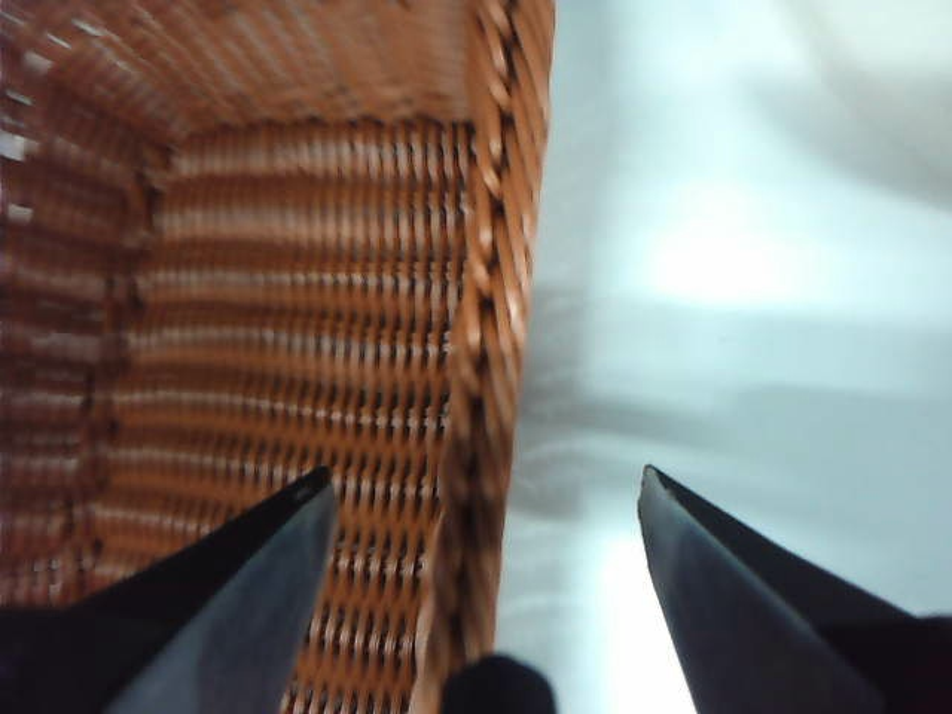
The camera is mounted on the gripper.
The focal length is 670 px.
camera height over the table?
20.2 cm
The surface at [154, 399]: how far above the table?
2.5 cm
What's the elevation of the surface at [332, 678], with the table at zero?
1.9 cm
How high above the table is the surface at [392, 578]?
1.6 cm
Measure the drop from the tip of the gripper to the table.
8.4 cm
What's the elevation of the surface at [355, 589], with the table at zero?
1.7 cm
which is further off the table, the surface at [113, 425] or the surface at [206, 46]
the surface at [206, 46]
